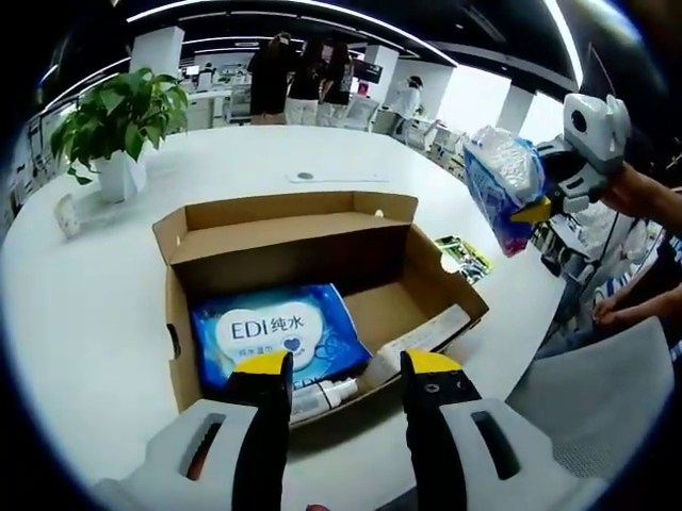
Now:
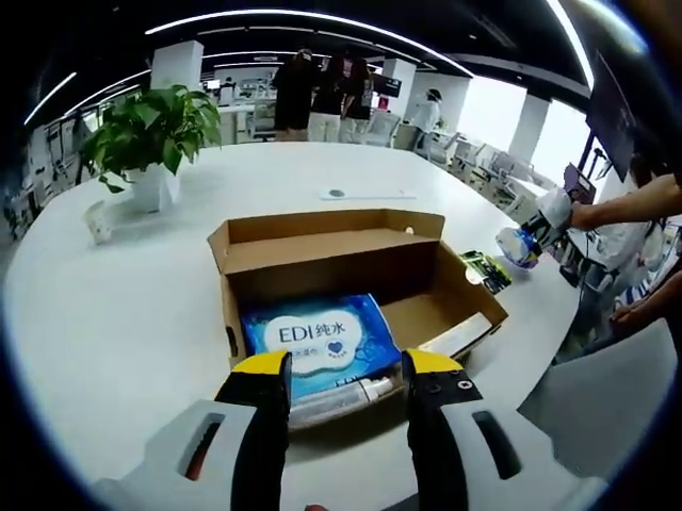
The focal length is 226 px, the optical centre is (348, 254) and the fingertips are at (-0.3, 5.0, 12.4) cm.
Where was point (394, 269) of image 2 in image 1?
[360, 256]
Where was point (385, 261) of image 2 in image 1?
[350, 247]
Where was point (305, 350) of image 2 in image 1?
[259, 348]
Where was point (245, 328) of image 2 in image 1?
[195, 323]
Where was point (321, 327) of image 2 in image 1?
[276, 321]
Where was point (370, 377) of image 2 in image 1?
[331, 378]
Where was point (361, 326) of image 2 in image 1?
[322, 320]
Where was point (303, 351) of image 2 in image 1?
[257, 349]
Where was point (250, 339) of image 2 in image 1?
[200, 335]
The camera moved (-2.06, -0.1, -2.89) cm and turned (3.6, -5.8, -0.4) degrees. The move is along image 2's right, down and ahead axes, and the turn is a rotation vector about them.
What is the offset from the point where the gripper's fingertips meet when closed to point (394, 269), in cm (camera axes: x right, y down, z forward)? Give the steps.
In image 1: (360, 256)
Lens distortion: too large to triangulate
Depth by eye: about 30.5 cm
Right of the camera: about 6.4 cm
Down from the camera: about 2.2 cm
Offset = (right, down, depth) - fingertips = (6.4, 2.2, 30.5) - (-0.3, 5.0, 12.4) = (6.7, -2.8, 18.1) cm
If I closed now, would that point be between the fingertips? no
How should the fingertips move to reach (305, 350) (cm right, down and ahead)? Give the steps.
In image 1: (259, 348)
Lens distortion: too large to triangulate
Depth by eye: about 22.0 cm
Right of the camera: about -4.6 cm
Down from the camera: about 10.2 cm
Offset = (right, down, depth) - fingertips = (-4.6, 10.2, 22.0) - (-0.3, 5.0, 12.4) = (-4.3, 5.2, 9.6) cm
If I closed now, would that point be between the fingertips? no
